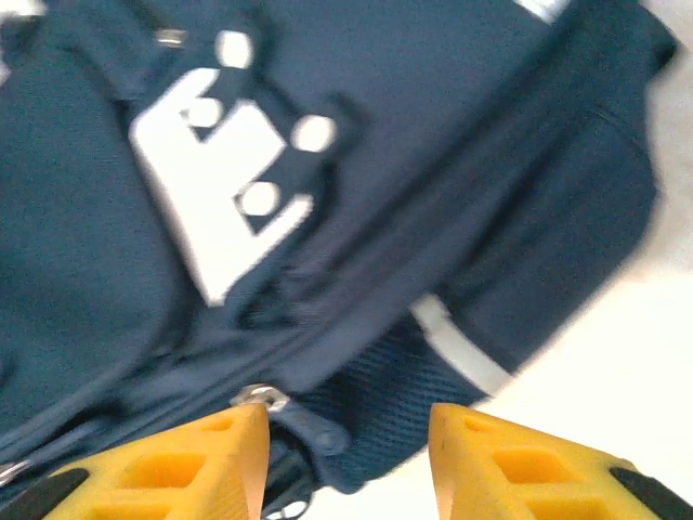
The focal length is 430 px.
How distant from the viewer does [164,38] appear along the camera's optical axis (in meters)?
0.215

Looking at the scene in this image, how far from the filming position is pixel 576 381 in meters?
0.191

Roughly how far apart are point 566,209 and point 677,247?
82 mm

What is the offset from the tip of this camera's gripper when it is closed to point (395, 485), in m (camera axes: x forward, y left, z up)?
(0.117, -0.024, -0.075)

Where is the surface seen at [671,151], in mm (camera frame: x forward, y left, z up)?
(192, -149, 52)

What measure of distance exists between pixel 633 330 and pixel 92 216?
256mm

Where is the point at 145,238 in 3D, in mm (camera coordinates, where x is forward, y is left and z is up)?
(186, 88, 11)

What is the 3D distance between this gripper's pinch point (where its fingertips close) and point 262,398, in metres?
0.073

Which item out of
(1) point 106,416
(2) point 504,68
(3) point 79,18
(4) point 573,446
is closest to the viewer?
(4) point 573,446

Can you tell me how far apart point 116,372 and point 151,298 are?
0.107 ft

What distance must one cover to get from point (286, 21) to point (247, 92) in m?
0.036

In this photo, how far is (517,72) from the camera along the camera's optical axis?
0.142 metres

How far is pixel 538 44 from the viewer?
0.463 ft

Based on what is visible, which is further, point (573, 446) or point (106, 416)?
point (106, 416)

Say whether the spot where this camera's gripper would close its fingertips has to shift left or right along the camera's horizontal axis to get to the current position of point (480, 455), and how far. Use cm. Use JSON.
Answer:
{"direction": "right", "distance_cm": 2.1}

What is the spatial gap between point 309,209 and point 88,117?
150 mm

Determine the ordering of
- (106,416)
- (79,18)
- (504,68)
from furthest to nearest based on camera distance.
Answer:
(79,18) → (106,416) → (504,68)

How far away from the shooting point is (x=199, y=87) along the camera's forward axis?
0.200 metres

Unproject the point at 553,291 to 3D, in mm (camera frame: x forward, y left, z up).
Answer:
(152, -74, -10)

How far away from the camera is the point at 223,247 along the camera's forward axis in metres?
0.175

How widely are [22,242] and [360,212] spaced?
0.189 m

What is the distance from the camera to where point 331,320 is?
15.3 cm

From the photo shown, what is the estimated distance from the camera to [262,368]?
0.158m

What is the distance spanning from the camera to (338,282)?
0.499 ft

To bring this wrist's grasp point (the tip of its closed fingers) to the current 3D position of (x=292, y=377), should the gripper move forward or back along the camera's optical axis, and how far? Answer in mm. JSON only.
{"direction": "forward", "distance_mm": 64}

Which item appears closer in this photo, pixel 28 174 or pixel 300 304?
pixel 300 304

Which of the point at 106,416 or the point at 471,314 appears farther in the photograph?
the point at 106,416
